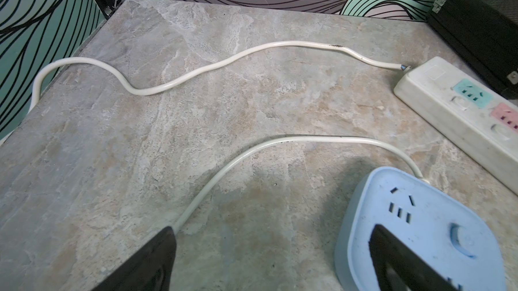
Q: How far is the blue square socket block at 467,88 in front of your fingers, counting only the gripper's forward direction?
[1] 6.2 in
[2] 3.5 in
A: [1] 6.2 in
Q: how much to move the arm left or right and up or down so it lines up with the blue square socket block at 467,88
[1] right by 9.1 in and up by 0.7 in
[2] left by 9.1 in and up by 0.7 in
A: [1] right by 9.1 in and up by 0.7 in
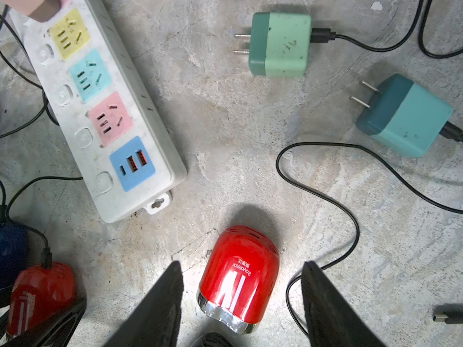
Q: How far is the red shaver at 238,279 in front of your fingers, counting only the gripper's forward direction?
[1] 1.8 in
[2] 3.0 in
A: [1] 1.8 in
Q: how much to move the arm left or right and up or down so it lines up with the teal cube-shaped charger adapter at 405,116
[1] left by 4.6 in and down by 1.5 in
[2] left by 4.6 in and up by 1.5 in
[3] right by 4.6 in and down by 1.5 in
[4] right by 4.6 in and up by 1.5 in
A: [4] right by 4.6 in and up by 1.5 in
